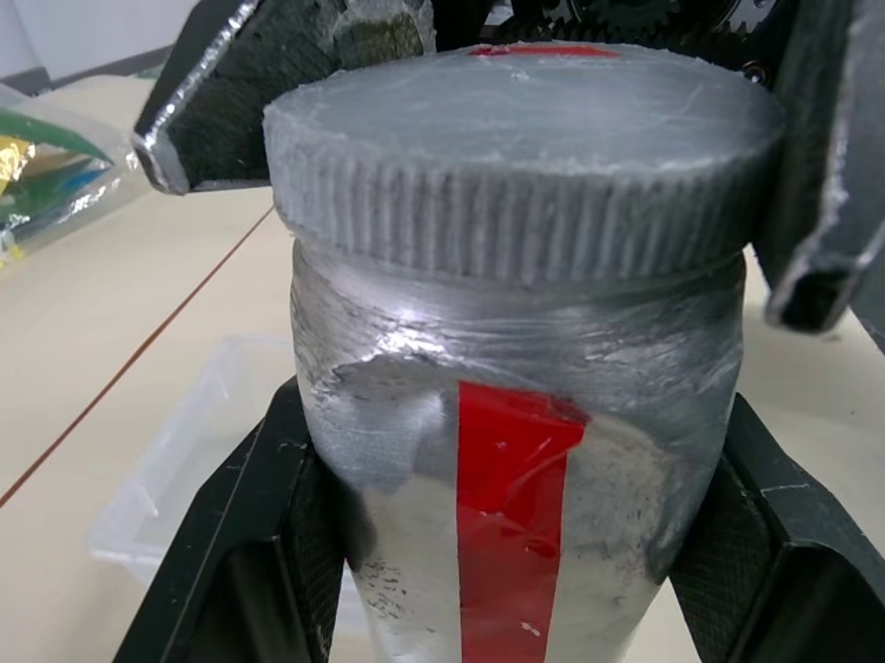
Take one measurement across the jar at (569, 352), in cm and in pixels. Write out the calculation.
Real size: about 4.8 cm
Edge pixels: (296, 352), (740, 352)
Size in the image = 740 - 296 = 444 px
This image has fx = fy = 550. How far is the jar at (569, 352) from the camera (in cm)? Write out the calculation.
Distance = focal length * real size / size in the image = 550 * 4.8 / 444 = 5.9 cm
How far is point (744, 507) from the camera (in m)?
0.059
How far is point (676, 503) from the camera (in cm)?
6.1
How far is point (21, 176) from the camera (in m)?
0.338
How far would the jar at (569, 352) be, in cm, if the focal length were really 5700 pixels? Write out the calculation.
Distance = focal length * real size / size in the image = 5700 * 4.8 / 444 = 61.6 cm
